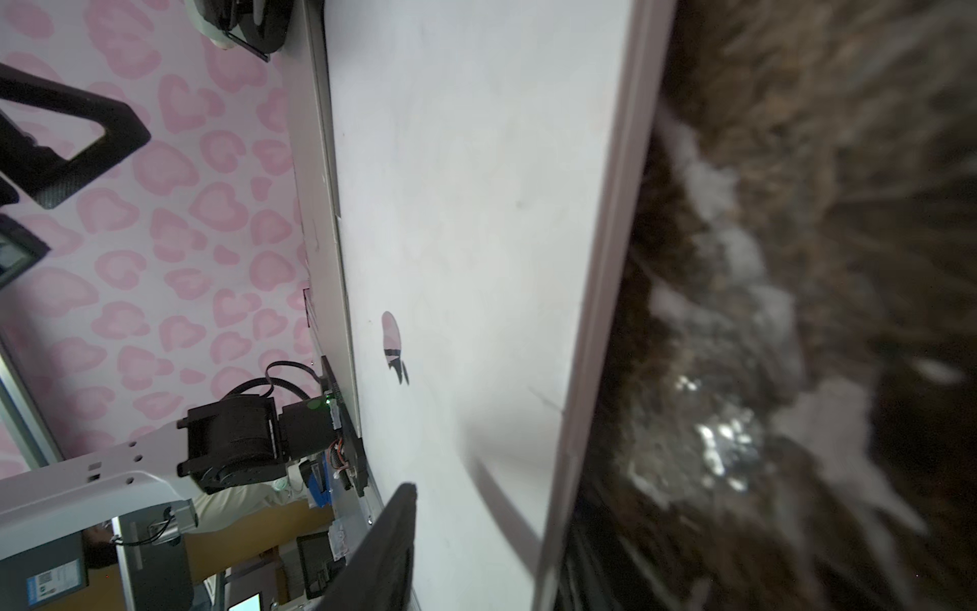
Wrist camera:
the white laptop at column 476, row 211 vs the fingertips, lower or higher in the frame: higher
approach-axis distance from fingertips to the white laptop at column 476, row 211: 19 millimetres
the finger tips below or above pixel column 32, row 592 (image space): above
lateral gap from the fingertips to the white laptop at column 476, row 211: left 3 millimetres
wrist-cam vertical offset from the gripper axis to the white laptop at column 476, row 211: up 71 millimetres
